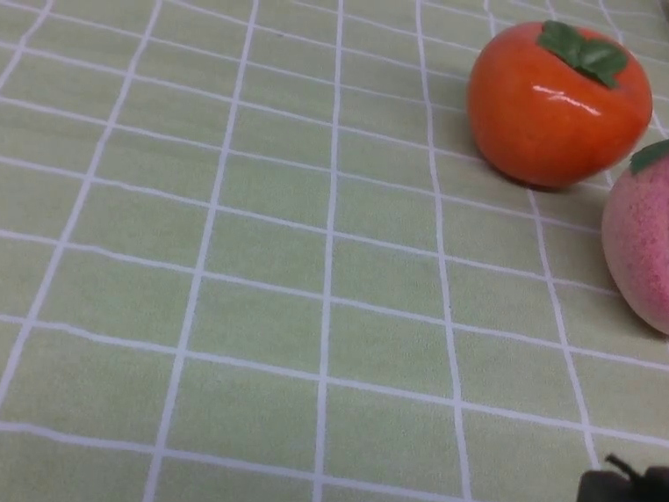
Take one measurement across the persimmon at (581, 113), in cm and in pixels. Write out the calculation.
Actual size ≈ 8.2 cm
Endpoints: (469, 81), (645, 132)
Size in the image = √((645 - 469)² + (132 - 81)²) = 183 px
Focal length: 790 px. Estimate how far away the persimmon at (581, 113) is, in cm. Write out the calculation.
Depth = focal length × actual size / size in the image = 790 × 8.2 / 183 = 35.4 cm
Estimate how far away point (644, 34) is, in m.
0.550
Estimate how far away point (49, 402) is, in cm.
23.2
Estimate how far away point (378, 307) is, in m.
0.295
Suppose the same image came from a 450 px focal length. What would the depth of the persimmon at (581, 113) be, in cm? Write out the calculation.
Depth = focal length × actual size / size in the image = 450 × 8.2 / 183 = 20.2 cm
